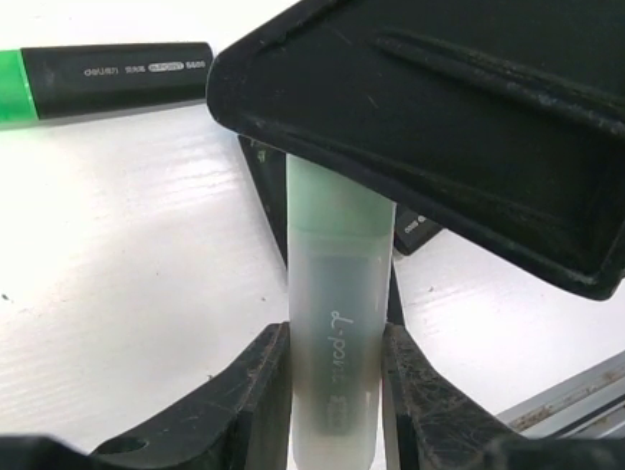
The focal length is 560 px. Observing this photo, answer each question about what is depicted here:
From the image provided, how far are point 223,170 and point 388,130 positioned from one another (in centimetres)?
16.9

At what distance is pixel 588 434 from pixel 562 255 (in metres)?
0.279

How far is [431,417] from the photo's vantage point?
82mm

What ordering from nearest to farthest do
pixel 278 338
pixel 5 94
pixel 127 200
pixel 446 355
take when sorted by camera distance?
pixel 278 338 < pixel 5 94 < pixel 127 200 < pixel 446 355

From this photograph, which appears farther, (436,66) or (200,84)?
(200,84)

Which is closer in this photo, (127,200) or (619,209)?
(619,209)

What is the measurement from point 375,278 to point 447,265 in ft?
0.565

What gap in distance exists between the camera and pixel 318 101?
103mm

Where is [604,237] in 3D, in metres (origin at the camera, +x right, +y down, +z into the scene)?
(0.045, 0.000, 0.083)

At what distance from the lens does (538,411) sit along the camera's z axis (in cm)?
30.2

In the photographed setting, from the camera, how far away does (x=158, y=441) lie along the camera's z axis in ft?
0.245

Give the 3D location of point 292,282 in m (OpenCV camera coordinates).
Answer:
(-0.005, 0.011, 0.133)

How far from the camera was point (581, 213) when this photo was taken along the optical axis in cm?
8.8

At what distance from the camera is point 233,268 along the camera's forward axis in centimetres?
25.7

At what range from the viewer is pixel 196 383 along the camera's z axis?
247 mm

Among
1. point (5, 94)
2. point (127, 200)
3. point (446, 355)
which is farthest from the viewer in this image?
point (446, 355)

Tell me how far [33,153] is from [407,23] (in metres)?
0.192

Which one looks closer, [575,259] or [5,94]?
[575,259]

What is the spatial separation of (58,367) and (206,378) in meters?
0.059

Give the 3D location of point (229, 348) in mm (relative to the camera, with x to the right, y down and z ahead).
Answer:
(-37, 51, 253)

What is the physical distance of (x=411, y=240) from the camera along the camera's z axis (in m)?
0.274

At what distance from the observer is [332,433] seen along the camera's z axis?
0.466 ft

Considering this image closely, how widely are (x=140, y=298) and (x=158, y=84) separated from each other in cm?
8.9
